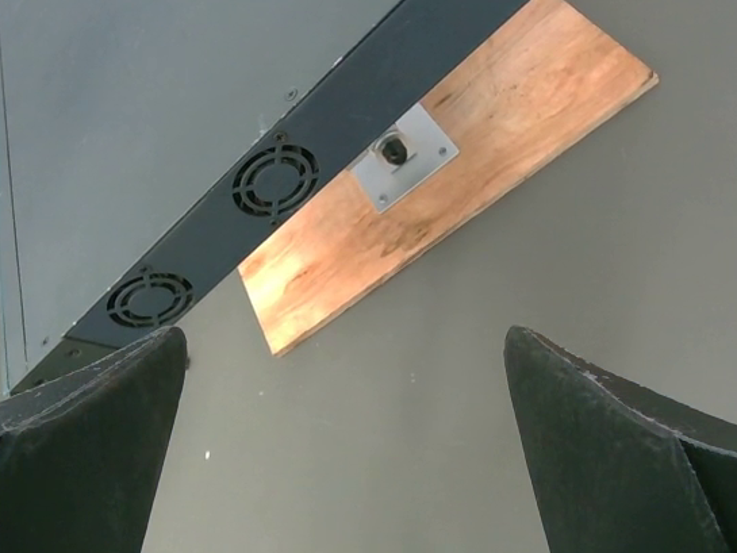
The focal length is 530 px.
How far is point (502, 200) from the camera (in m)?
0.49
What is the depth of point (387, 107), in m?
0.21
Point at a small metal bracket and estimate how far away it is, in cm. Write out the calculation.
Pixel: (387, 181)
Edges: (363, 187), (440, 127)
Span in pixels = sqrt((440 - 363)^2 + (187 - 127)^2) = 98 px
True span ≈ 9.8 cm
Distance from the camera = focal length * true span / span in pixels = 530 * 9.8 / 98 = 53.0 cm
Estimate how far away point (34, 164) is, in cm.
30.0
